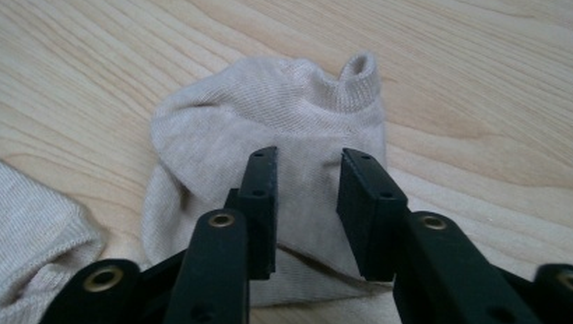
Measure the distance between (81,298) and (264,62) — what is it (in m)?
0.106

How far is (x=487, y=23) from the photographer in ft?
0.562

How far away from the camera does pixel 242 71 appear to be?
0.120 meters

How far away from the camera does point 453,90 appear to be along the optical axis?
0.146m

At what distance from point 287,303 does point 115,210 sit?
0.228 ft

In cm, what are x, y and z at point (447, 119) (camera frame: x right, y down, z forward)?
(7.3, -1.9, 13.7)

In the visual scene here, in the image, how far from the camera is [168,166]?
0.329ft

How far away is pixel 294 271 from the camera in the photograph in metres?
0.090

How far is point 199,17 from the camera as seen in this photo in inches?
6.27

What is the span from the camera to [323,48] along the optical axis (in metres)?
0.154

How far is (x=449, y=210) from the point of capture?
0.383 ft

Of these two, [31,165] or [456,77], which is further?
[456,77]

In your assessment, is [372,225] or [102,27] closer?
[372,225]

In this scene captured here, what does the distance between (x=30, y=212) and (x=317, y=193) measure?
99 mm

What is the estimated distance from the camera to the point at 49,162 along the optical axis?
4.59 inches

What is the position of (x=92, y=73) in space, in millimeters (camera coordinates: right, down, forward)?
(-89, -41, 138)

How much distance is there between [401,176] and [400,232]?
58 millimetres

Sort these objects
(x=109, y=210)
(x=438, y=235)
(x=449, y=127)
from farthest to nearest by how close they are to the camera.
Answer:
(x=449, y=127) > (x=109, y=210) > (x=438, y=235)

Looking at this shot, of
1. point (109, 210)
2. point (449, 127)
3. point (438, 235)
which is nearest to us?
point (438, 235)

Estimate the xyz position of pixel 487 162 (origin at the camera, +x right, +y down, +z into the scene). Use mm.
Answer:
(85, 0, 128)

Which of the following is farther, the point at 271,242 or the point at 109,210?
the point at 109,210

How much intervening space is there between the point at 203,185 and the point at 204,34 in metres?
0.093

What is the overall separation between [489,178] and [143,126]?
0.145m
